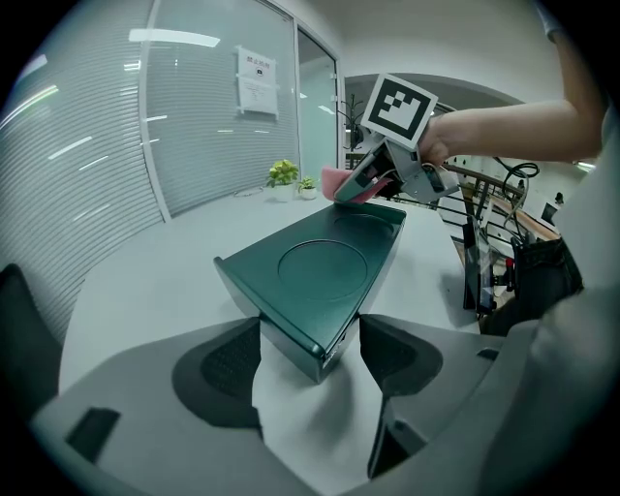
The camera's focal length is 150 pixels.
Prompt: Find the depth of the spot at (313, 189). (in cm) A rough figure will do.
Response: 53

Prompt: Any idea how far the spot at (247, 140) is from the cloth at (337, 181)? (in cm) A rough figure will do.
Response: 85

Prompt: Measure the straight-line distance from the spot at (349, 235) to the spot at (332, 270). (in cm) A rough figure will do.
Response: 5

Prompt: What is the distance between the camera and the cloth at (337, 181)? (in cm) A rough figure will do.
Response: 22

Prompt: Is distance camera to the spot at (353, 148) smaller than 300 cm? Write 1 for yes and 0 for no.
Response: 1

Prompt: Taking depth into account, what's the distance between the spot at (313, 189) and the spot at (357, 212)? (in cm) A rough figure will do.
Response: 34

